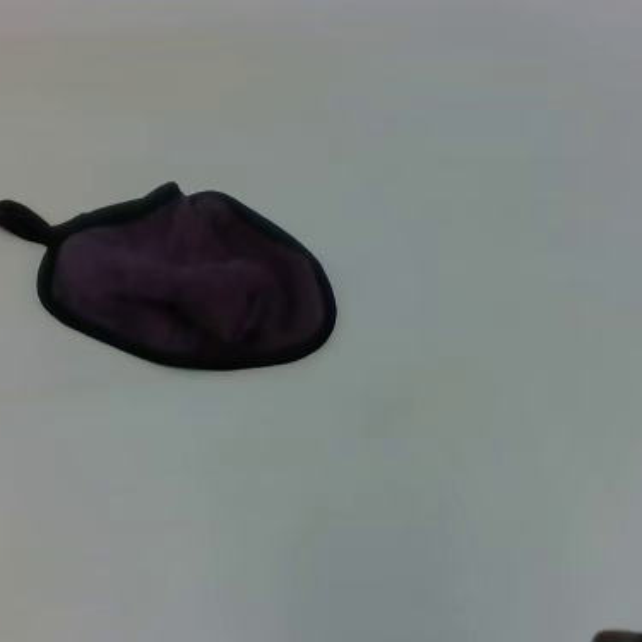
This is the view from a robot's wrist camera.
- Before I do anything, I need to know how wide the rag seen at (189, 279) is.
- Around 0.157 m.
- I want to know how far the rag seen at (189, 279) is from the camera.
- Around 0.568 m.
